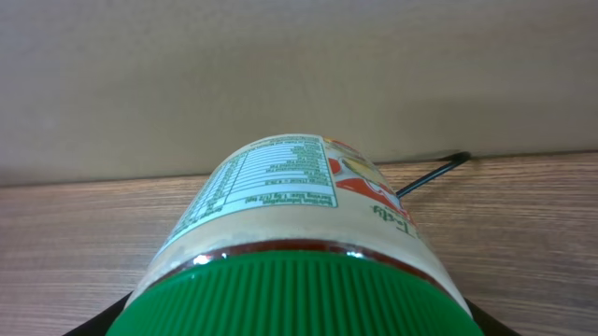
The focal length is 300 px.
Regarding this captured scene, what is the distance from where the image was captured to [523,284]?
19.0 cm

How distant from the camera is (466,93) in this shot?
0.599 ft

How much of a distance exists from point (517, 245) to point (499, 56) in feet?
0.414

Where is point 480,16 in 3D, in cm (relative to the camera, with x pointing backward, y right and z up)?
(-13.9, 8.6, 7.0)

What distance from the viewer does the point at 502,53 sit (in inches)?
6.10

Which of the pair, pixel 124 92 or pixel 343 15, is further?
pixel 124 92

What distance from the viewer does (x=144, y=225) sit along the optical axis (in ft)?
0.996

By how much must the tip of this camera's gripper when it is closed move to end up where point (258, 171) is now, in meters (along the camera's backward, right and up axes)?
(0.007, -0.011, 0.034)

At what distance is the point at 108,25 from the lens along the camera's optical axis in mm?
165

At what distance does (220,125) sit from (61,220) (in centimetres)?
25.2

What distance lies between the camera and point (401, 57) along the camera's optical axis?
16.5 centimetres

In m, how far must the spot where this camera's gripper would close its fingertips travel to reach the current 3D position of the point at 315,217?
0.036

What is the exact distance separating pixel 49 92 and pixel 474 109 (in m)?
0.301

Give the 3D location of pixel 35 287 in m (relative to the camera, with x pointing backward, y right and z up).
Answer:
(-0.307, -0.266, -0.123)

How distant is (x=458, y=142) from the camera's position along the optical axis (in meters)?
0.226

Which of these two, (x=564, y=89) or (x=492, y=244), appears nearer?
(x=564, y=89)

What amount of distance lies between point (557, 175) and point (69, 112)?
1.231ft

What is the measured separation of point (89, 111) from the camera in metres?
0.241

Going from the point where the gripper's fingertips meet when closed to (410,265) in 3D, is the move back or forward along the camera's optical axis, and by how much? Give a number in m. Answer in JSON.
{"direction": "back", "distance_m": 0.029}

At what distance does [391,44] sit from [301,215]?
0.127 m

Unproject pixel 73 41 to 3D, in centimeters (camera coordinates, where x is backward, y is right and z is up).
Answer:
(-17.8, -13.2, 7.5)

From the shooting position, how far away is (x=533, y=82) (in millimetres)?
169

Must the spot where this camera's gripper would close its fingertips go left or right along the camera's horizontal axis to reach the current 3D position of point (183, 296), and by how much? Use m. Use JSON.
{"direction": "left", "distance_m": 0.021}

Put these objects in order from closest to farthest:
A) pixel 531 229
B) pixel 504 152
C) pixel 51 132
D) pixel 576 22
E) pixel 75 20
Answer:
1. pixel 576 22
2. pixel 75 20
3. pixel 531 229
4. pixel 504 152
5. pixel 51 132

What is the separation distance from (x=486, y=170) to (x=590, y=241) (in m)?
0.073

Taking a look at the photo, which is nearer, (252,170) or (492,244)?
(252,170)

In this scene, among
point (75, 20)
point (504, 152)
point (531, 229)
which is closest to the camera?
point (75, 20)
